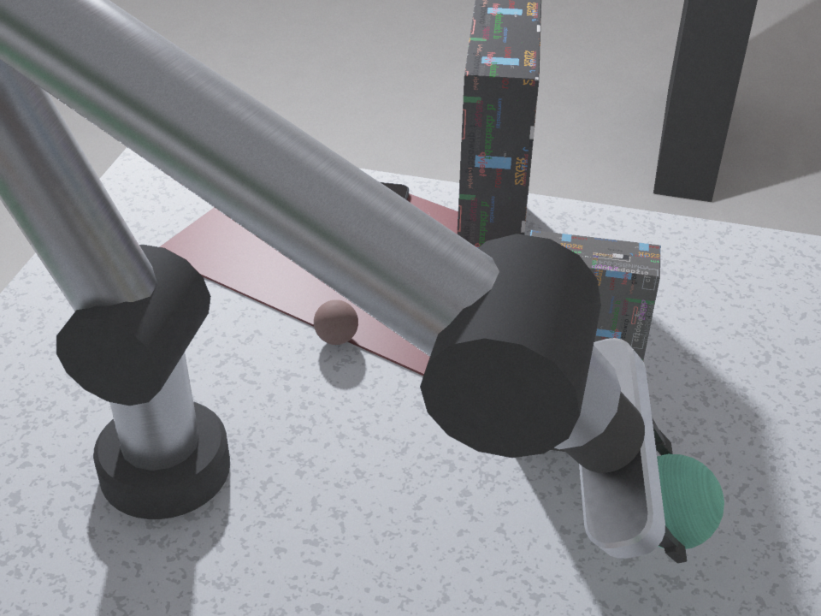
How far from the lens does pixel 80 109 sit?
1.830 ft

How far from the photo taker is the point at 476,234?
37.70 inches

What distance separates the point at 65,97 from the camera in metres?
0.557

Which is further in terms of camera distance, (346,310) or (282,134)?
(346,310)

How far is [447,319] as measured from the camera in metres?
0.517

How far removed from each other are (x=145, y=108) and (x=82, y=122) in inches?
88.90

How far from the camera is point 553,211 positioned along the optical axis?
1123 millimetres

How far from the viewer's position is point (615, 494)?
2.019 ft

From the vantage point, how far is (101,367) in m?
0.720

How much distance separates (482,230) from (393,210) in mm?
431

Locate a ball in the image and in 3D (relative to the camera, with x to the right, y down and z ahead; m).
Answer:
[335,322], at (-0.065, 0.012, 0.930)

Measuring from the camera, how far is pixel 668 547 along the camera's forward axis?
685mm

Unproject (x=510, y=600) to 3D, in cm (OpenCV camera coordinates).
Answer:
(7.1, 20.5, 75.7)

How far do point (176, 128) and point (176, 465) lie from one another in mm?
344

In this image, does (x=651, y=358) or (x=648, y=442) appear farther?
(x=651, y=358)

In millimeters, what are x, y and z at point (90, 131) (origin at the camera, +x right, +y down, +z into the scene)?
(-783, -431, 2630)

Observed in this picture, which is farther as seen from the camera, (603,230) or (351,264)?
(603,230)

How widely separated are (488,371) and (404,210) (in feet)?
0.306
